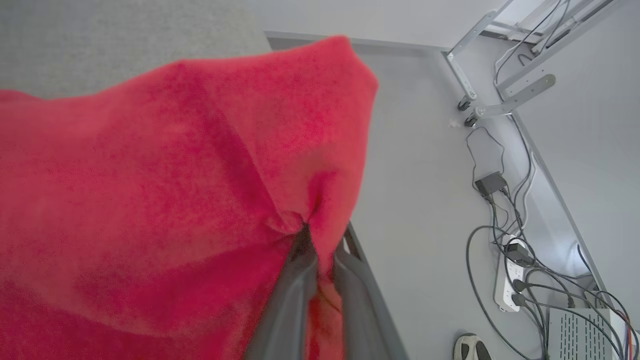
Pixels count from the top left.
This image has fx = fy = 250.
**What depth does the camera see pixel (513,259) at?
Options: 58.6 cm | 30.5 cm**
58.6 cm

